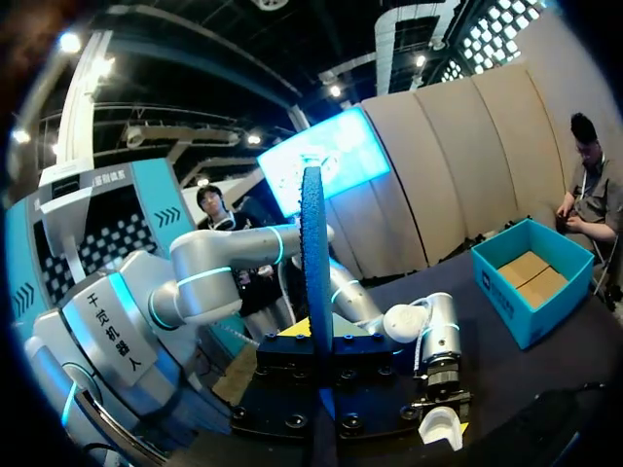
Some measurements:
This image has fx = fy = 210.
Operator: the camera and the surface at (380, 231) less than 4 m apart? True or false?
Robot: True.
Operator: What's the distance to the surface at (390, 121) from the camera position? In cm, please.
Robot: Its depth is about 162.3 cm.
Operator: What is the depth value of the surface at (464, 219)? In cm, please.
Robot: About 188.2 cm.
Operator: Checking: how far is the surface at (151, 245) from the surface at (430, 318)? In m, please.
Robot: ~2.547 m
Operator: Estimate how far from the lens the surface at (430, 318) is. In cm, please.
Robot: Estimated at 42.1 cm.
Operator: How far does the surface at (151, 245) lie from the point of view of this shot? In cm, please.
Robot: 168.8 cm from the camera.
